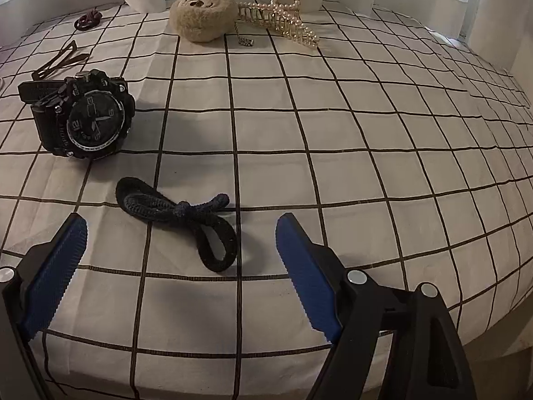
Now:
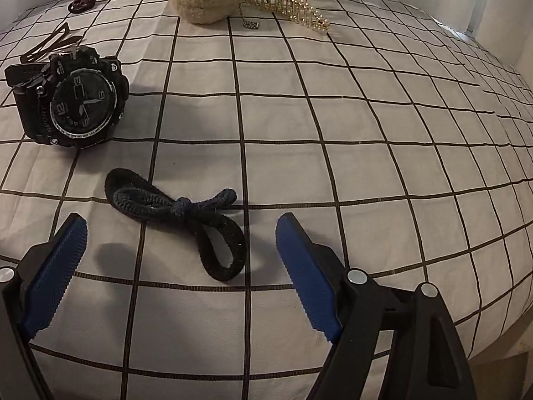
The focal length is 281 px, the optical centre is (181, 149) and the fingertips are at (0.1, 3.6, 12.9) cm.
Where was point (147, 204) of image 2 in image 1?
[153, 207]
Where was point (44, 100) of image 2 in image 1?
[62, 118]
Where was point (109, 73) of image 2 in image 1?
[118, 94]
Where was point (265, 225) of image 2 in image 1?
[255, 225]
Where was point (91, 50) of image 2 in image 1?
[102, 73]
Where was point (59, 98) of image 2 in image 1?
[74, 116]
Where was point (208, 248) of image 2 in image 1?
[205, 244]
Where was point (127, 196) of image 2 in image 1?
[136, 200]
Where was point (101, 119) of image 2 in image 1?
[111, 133]
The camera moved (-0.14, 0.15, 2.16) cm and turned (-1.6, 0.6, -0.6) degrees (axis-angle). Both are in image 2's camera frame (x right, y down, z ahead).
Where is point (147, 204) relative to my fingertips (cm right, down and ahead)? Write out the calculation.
Same point in image 1: (153, 207)
Lens distortion: small
Corrected for the turn = (153, 207) rotated by (1.6, -0.6, 0.6) degrees = (150, 199)
Parallax in y = 199 - 204 = -5 px, too small to triangulate
Estimated depth ≈ 12.0 cm
Right of the camera = (x - centre x) * depth / focal length = (147 - 181) * 12.0 / 281 = -1.5 cm
Down from the camera = (y - centre y) * depth / focal length = (204 - 149) * 12.0 / 281 = 2.3 cm
Offset = (right, down, depth) - fingertips = (-1.5, 2.3, 12.0) - (0.1, 3.6, 12.9) = (-1.6, -1.3, -0.9) cm
Would the fingertips close on that exact spot? maybe
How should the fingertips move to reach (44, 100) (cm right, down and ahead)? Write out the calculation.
Same point in image 1: (62, 118)
Lens distortion: too large to triangulate
Estimated depth ≈ 12.5 cm
Right of the camera ≈ -6.7 cm
Down from the camera ≈ -2.4 cm
Offset = (right, down, depth) - fingertips = (-6.7, -2.4, 12.5) - (0.1, 3.6, 12.9) = (-6.8, -6.0, -0.4) cm
Would the fingertips close on that exact spot? no
